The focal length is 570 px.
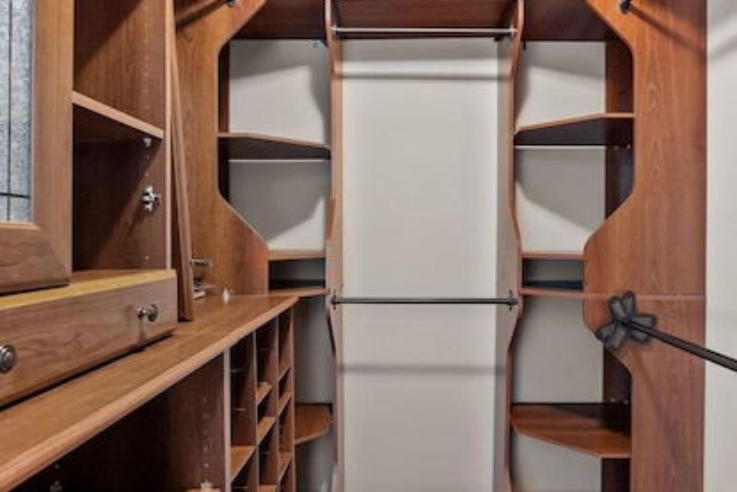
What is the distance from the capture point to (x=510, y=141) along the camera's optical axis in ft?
6.70

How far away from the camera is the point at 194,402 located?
44.4 inches

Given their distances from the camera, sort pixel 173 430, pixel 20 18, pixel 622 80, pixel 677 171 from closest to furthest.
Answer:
pixel 20 18, pixel 173 430, pixel 677 171, pixel 622 80

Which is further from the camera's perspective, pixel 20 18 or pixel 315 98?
pixel 315 98

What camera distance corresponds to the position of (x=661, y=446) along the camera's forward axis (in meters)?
1.79

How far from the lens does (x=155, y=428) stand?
114 cm

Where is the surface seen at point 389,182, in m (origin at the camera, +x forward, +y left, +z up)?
(2.43, -0.10, 0.28)

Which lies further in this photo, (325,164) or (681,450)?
(325,164)

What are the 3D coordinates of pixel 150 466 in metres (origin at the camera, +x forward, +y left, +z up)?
(1.14, 0.42, -0.43)

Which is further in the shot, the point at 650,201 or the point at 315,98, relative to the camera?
the point at 315,98

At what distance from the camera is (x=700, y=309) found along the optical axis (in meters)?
1.79

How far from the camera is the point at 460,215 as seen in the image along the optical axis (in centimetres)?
242

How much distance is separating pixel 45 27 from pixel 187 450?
0.78 meters

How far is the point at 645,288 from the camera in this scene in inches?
70.9

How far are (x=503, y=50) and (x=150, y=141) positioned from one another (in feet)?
5.35

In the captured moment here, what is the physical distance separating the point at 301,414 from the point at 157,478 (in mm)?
1142

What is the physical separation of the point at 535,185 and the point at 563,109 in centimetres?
35

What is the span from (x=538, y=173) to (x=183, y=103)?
1.42m

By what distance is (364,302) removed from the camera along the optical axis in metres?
2.28

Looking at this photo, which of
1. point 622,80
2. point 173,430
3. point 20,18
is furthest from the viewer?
point 622,80

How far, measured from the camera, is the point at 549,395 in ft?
7.80

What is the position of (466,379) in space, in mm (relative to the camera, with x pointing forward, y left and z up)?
(2444, -427, -575)

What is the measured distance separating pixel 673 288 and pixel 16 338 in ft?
5.87
